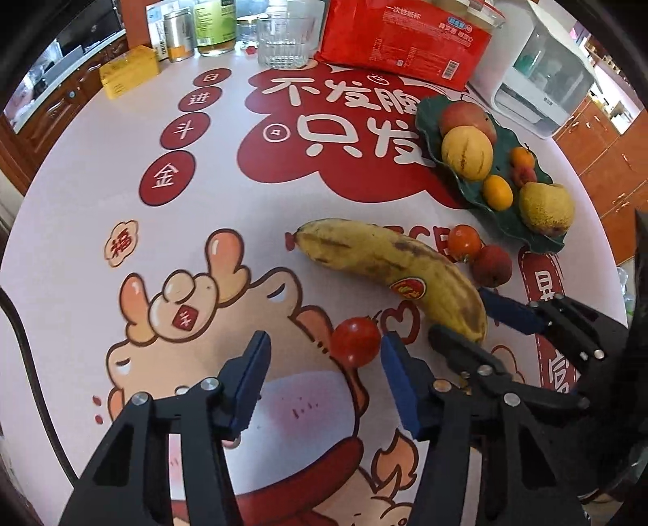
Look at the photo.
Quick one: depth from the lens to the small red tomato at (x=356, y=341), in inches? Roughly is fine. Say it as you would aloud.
Five inches
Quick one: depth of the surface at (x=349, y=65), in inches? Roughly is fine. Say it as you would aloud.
Eleven inches
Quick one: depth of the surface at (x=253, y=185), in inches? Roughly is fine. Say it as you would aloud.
Seven inches
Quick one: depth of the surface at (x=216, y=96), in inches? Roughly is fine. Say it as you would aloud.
Nine inches
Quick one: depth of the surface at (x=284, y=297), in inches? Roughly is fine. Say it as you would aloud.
Six inches
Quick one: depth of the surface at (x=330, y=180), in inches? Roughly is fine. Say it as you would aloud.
Seven inches
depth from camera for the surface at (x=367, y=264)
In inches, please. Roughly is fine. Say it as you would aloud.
Five inches
